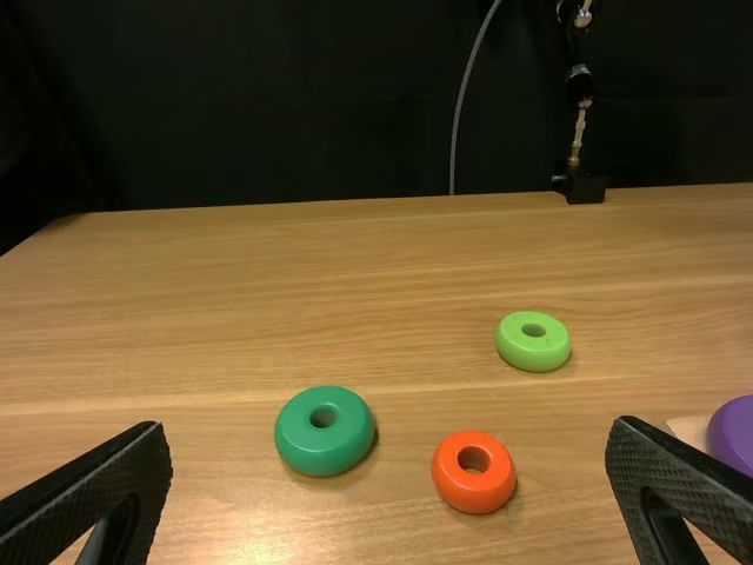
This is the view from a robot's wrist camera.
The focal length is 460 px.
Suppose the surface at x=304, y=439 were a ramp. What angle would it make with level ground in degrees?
approximately 2°

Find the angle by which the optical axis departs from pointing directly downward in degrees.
approximately 59°

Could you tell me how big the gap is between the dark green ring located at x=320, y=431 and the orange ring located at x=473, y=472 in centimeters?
approximately 3.8 centimeters

